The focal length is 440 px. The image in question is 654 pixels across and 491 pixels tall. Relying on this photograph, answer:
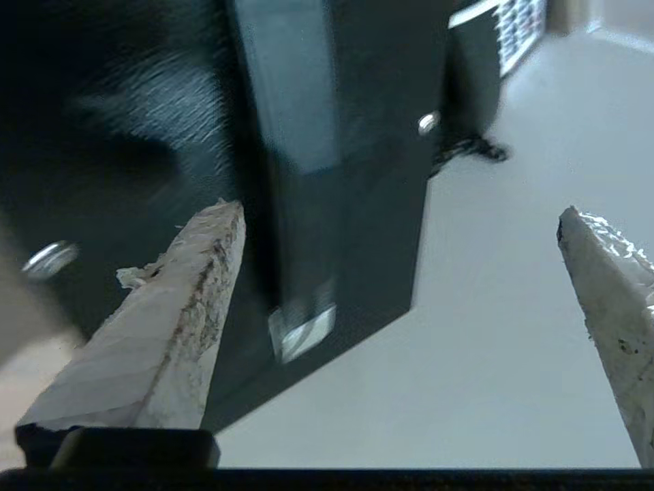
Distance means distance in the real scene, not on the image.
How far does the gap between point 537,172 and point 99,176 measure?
34.7cm

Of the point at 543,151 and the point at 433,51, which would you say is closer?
the point at 433,51

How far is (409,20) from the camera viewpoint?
0.149 metres

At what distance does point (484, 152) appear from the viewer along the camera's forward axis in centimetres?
39.0

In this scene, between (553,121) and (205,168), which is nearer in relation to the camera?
(205,168)

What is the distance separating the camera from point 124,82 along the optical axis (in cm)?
11.7

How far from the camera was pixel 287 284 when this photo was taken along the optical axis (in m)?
0.186

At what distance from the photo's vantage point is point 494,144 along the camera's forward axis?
39.1cm

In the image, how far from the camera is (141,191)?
0.438ft

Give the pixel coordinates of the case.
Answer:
(339, 204)

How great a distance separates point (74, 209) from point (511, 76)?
1.369 feet

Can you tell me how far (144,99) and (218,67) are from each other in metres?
0.022

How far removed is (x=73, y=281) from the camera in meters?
0.138

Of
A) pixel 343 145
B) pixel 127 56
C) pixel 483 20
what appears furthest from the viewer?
pixel 483 20

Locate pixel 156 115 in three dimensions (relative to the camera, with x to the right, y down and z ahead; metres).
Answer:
(-0.047, -0.036, 0.126)

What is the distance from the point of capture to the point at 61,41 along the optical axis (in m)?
0.107

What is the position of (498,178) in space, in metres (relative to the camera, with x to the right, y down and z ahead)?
(0.153, -0.060, 0.377)

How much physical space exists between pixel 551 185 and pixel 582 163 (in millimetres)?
34
